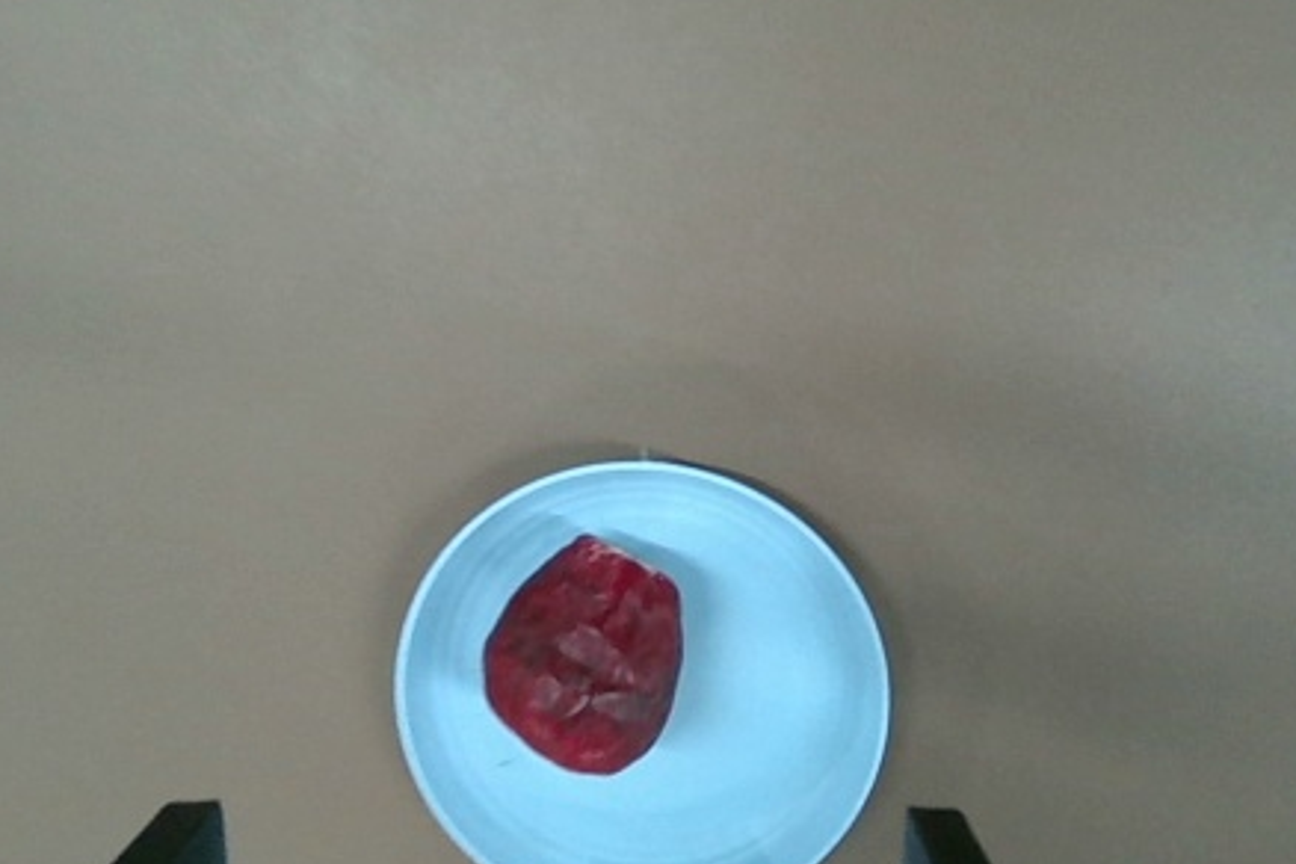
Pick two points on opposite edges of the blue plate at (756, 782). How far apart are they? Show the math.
Actual size ~ 19.9 cm
Opposite edges: (397, 693), (889, 693)
Size in the image = 889 - 397 = 492 px
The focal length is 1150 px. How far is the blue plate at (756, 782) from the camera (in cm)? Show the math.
Distance = focal length * actual size / size in the image = 1150 * 19.9 / 492 = 46.5 cm
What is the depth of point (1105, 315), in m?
0.449
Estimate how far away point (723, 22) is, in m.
0.440
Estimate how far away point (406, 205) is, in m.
0.461
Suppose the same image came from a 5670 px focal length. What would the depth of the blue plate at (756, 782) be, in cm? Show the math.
Distance = focal length * actual size / size in the image = 5670 * 19.9 / 492 = 229.3 cm
